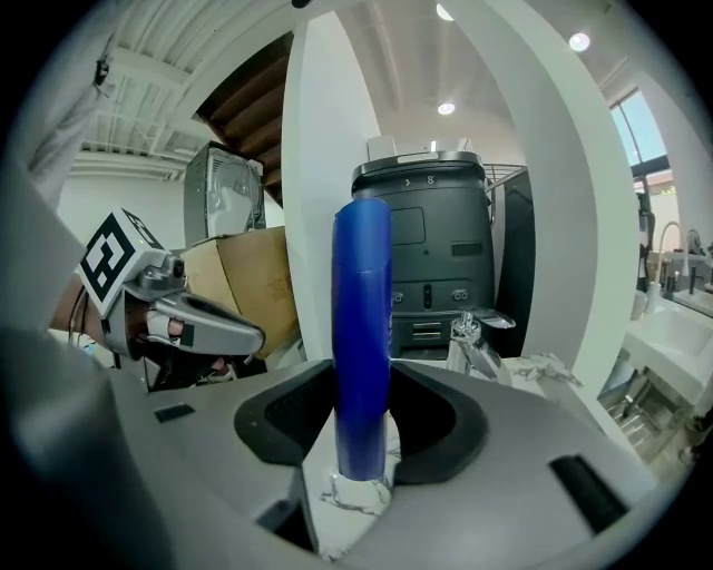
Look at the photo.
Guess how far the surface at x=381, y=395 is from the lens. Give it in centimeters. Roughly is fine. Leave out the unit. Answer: 7
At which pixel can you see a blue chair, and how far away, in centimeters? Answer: not in view
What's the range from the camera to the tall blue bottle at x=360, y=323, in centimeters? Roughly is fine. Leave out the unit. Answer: 7
